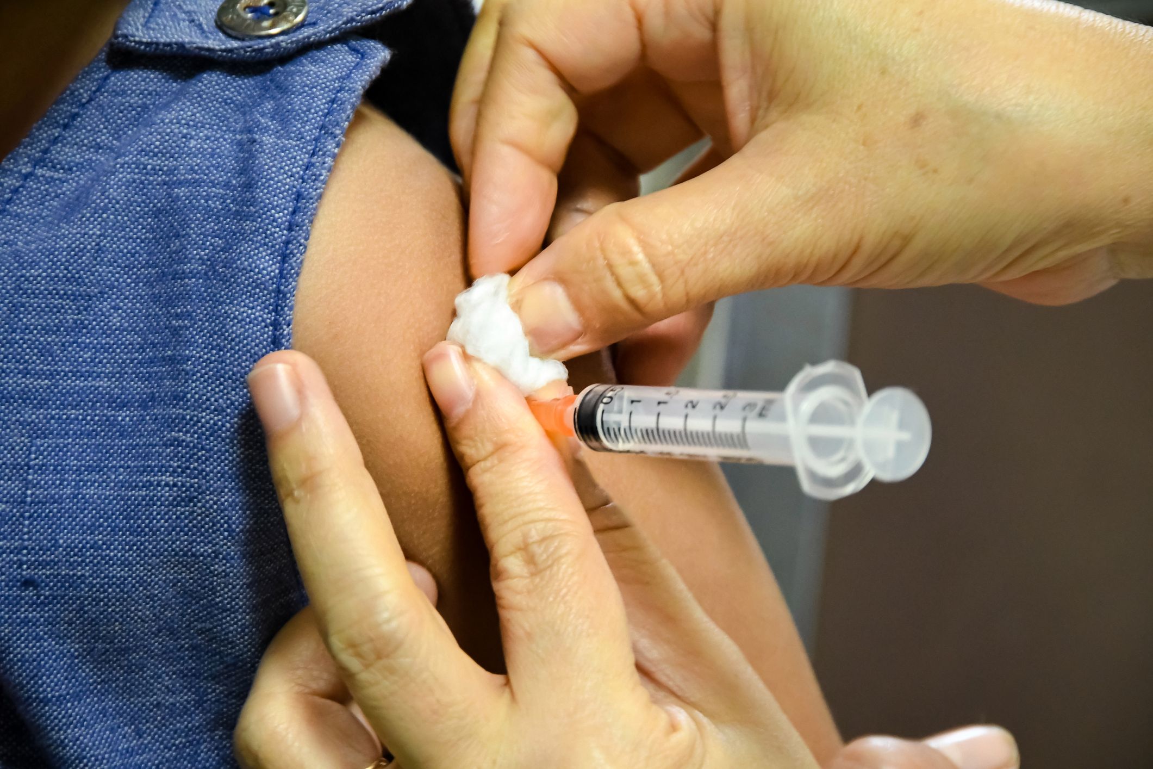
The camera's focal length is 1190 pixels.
the syringe at (761, 427) / the white cotton ball at (499, 335) distance: 5 centimetres
